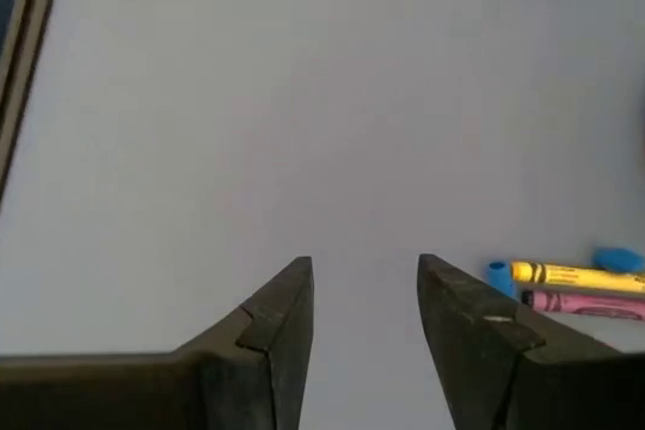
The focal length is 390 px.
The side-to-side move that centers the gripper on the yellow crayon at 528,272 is 8.0 cm right.
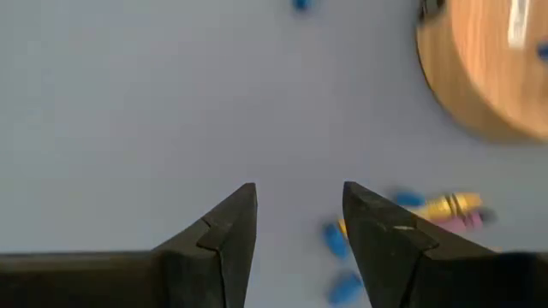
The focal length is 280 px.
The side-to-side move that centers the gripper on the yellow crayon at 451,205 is 10.0 cm right.
